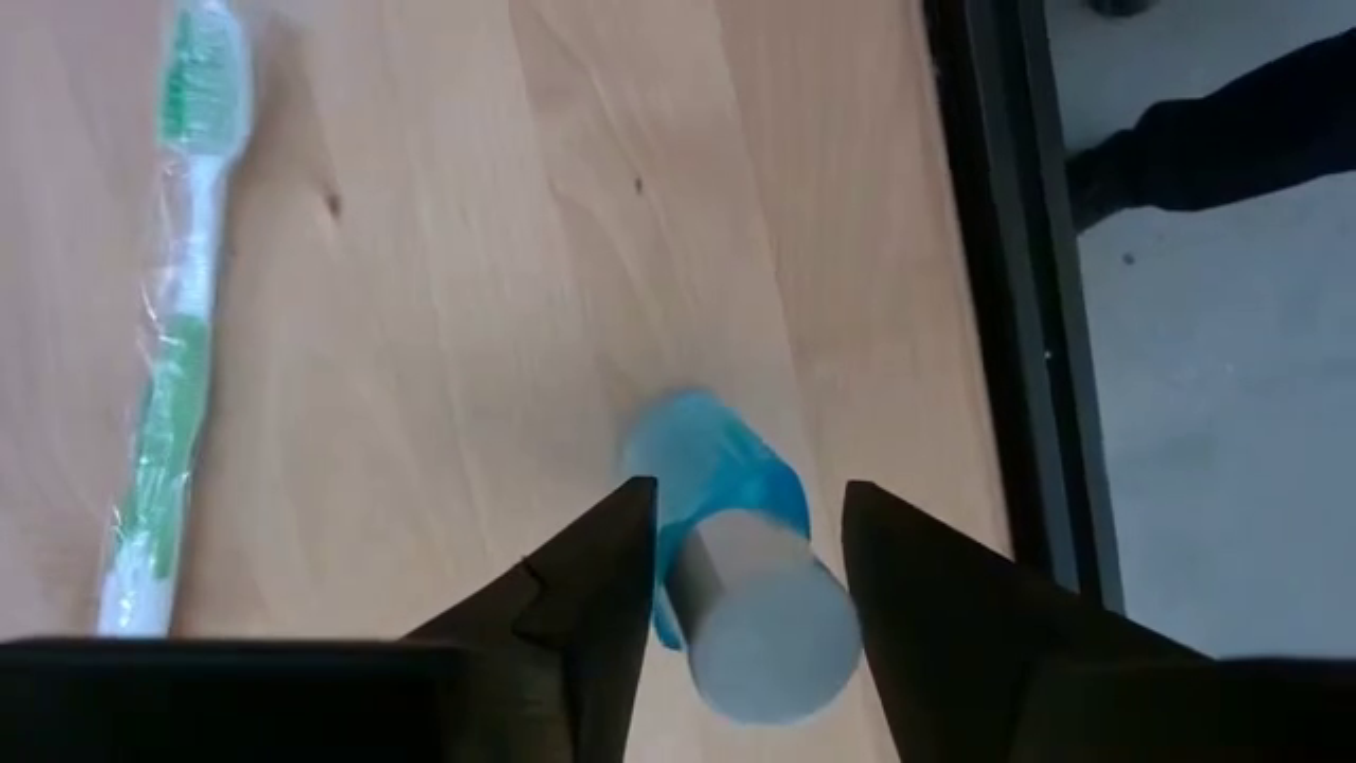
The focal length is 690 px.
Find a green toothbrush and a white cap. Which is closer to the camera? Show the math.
Green toothbrush: pixel (208, 81), depth: about 13.7 cm
White cap: pixel (765, 613), depth: about 8.4 cm
Comparison: 8.4 < 13.7
Closer: white cap
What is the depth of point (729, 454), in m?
0.121
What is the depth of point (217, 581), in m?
0.164
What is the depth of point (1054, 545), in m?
0.185
